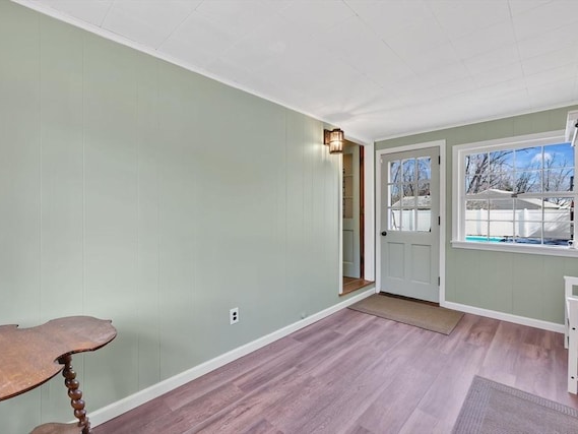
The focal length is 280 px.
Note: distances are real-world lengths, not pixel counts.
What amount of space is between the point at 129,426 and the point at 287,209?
1.97m

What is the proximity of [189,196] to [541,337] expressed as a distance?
3547 mm

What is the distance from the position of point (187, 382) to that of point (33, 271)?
1236 mm

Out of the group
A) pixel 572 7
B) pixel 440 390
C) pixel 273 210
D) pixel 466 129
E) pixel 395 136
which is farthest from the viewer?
pixel 395 136

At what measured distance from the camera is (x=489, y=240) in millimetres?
3250

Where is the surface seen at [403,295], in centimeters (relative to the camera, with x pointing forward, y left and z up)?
(393, -165, -112)

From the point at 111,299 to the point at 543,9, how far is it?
116 inches

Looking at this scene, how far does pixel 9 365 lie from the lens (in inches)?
42.6

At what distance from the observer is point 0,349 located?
3.91ft

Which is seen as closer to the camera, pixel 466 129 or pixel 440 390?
pixel 440 390

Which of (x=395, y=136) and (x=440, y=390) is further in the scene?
(x=395, y=136)

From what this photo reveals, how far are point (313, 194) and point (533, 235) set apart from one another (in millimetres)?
2472

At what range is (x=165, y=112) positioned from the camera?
78.2 inches

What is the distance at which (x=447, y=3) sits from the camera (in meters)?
1.42

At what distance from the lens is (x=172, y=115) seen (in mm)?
2019

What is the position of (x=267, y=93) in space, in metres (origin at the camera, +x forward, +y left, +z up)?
(2.56, 0.19, 1.13)

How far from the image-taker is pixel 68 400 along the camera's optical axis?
5.36 feet

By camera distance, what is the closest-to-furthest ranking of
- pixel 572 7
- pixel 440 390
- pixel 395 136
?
pixel 572 7 → pixel 440 390 → pixel 395 136

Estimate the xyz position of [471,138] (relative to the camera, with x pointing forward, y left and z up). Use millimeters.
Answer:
(3254, -2197, 938)

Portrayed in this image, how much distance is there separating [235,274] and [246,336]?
1.89 feet

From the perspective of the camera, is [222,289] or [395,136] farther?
[395,136]

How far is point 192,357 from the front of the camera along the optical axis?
7.02ft

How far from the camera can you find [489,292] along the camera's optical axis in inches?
125
